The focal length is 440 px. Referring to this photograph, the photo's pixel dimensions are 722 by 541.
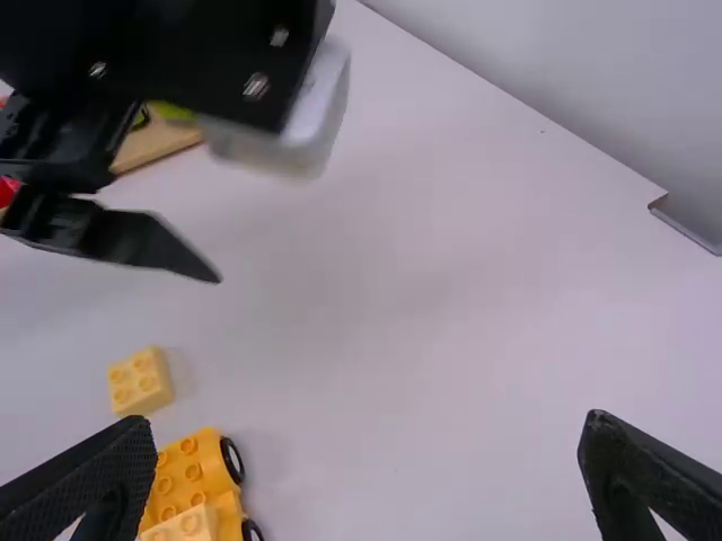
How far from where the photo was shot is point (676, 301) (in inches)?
11.81

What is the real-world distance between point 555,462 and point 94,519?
23.5cm

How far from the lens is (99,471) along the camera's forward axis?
0.076 metres

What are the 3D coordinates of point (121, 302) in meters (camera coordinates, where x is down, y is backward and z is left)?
(0.022, -0.355, 0.194)

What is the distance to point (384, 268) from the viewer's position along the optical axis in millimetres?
345

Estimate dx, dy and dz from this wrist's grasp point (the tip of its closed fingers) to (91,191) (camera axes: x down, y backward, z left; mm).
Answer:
(-64, -55, 93)

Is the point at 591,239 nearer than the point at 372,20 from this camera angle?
Yes

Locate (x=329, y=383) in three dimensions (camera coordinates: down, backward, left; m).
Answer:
(0.071, -0.291, 0.021)

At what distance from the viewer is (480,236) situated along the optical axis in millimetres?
355

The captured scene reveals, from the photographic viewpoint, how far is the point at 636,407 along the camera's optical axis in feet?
0.850

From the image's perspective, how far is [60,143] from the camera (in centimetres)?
14.2

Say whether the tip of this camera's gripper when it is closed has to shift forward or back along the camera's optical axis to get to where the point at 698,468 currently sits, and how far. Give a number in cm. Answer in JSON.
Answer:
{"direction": "back", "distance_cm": 2.8}

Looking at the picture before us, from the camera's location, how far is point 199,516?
0.210 metres

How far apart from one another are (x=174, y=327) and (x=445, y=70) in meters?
0.417

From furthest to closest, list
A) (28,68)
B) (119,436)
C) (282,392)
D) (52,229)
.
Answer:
(282,392) > (52,229) > (28,68) > (119,436)

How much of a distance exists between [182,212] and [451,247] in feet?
0.824

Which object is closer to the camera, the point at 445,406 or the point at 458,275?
the point at 445,406

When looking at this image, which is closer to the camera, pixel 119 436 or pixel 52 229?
pixel 119 436

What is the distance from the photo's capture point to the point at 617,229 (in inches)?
13.55

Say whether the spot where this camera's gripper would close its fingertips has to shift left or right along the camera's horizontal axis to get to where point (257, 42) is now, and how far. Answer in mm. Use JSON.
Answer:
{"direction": "left", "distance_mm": 32}

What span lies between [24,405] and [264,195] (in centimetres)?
24.6

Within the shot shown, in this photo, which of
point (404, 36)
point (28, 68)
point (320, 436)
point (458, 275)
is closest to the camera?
point (28, 68)

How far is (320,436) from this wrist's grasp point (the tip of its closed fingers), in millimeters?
188

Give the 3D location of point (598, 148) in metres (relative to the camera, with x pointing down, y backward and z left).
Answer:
(-0.126, -0.434, -0.233)

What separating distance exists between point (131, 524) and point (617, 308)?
0.309 metres

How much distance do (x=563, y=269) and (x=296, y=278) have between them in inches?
7.96

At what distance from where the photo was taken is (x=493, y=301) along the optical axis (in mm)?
316
